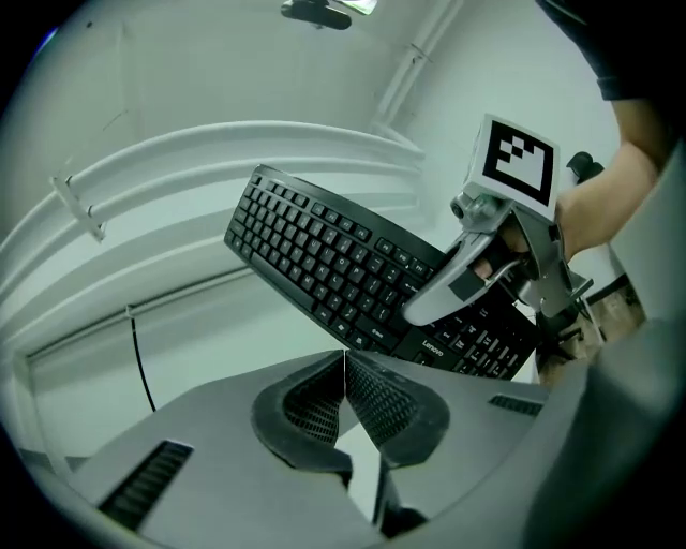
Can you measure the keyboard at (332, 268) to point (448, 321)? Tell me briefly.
12.9 cm

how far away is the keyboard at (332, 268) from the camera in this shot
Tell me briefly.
About 17.5 cm.

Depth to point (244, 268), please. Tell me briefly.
Looks like 98.5 cm.

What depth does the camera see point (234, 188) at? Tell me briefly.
Looks like 73.0 cm.

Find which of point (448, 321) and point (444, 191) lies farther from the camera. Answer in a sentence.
Point (444, 191) is the farther one.

